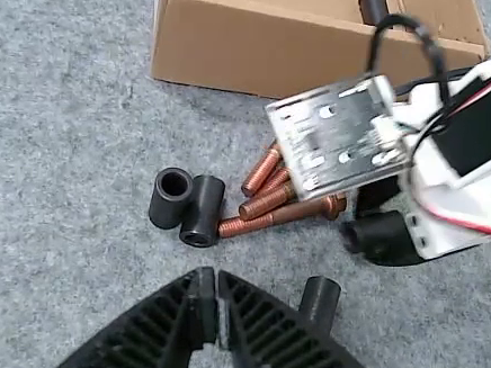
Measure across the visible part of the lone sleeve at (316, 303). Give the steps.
True span ~ 1.7 cm
Opposite edges: (301, 299), (336, 308)
Apparent span = sqrt((336 - 301)**2 + (308 - 299)**2) = 36 px
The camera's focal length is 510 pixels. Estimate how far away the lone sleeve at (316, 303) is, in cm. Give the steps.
Distance from the camera = focal length * true span / apparent span = 510 * 1.7 / 36 = 24.1 cm
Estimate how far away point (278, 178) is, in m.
0.266
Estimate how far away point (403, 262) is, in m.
0.234
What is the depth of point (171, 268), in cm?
24.1
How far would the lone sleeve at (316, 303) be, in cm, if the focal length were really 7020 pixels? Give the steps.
Distance from the camera = focal length * true span / apparent span = 7020 * 1.7 / 36 = 331.5 cm
